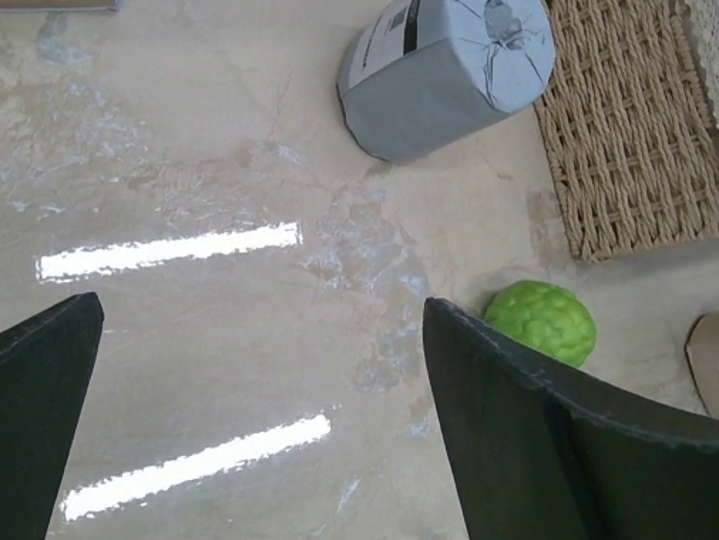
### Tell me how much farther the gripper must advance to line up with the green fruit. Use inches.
4.9 in

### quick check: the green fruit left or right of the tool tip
Right

